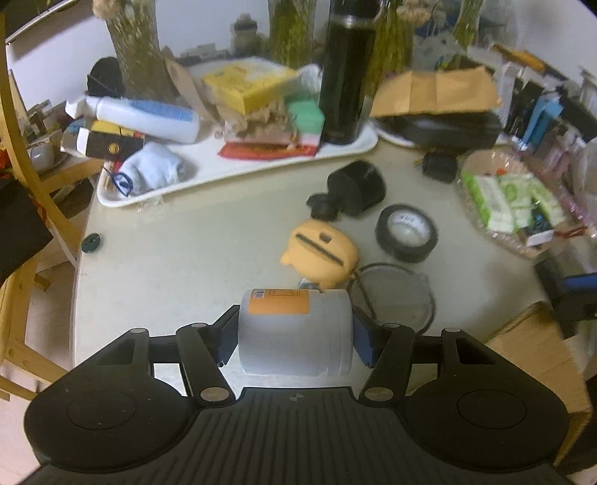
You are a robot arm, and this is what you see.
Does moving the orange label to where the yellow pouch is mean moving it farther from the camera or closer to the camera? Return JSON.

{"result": "farther"}

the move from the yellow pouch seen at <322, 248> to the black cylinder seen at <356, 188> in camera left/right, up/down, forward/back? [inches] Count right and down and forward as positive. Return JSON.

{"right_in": 1.5, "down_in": -2.4, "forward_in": 1.2}

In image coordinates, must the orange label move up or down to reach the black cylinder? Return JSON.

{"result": "up"}

